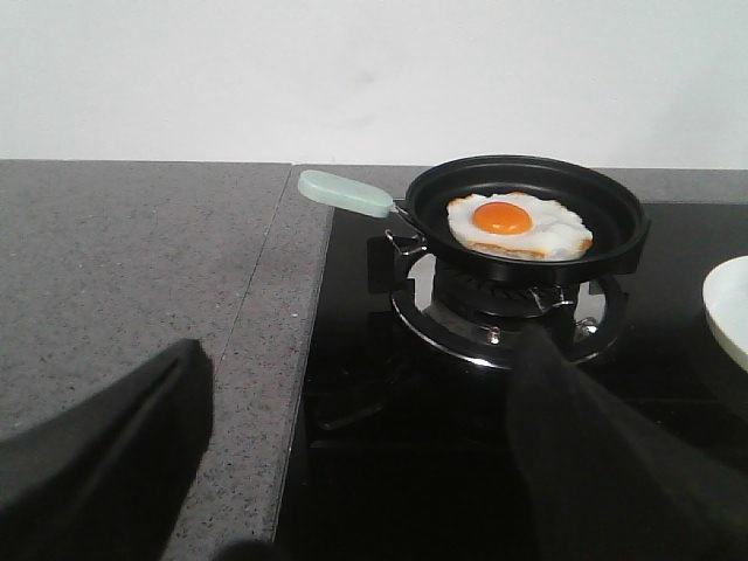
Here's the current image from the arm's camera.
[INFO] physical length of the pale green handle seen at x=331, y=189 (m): 0.06
